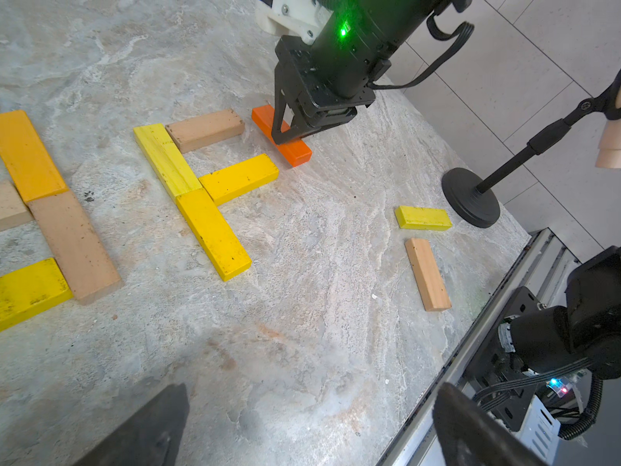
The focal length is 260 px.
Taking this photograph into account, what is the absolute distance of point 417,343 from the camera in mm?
285

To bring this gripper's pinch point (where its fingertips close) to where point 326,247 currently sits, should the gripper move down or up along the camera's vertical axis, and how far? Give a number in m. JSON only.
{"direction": "up", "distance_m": 0.038}

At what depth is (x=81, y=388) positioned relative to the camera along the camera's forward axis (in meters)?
0.172

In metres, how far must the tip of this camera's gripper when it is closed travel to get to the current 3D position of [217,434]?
0.142

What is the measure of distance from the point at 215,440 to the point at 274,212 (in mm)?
203

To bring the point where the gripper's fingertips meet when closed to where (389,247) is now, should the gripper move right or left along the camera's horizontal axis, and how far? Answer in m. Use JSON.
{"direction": "right", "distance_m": 0.103}

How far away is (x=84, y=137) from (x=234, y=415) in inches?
11.16

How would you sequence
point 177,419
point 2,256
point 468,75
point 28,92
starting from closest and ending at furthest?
point 177,419, point 2,256, point 28,92, point 468,75

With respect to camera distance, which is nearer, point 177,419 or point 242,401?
point 177,419

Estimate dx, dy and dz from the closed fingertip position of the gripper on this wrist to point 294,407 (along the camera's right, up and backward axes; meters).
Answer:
(-0.013, -0.081, -0.118)

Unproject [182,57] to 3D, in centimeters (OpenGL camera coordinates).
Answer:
(-17.8, 22.8, -37.3)

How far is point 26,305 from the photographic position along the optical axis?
173mm

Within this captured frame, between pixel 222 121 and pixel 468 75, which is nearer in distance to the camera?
pixel 222 121

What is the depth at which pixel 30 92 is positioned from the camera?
10.43 inches

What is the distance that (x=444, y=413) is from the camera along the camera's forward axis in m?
0.082

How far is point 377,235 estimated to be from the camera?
0.340 m

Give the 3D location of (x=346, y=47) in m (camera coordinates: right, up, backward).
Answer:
(0.030, 0.148, -0.229)

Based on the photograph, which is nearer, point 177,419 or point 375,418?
point 177,419

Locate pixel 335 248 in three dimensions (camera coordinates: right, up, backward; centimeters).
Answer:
(2.9, -1.8, -30.5)

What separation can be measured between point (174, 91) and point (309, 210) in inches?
8.77

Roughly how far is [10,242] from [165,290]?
11.6cm

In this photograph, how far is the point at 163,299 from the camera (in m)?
0.216

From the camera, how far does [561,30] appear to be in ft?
1.451

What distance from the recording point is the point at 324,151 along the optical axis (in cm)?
38.5

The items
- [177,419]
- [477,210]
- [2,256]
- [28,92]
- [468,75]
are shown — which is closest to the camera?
[177,419]

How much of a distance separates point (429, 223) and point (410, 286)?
0.105 metres

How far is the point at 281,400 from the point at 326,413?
41 mm
